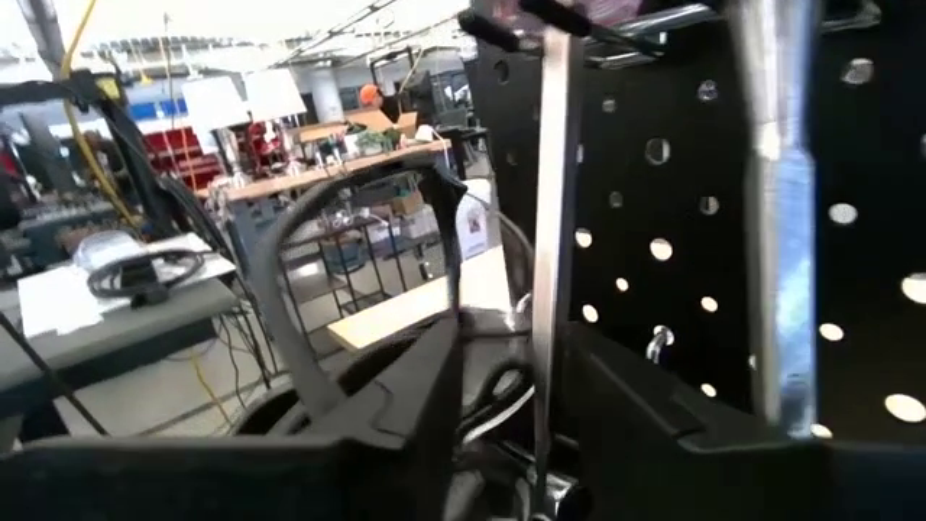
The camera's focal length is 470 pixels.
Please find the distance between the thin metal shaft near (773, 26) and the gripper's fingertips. 0.075m
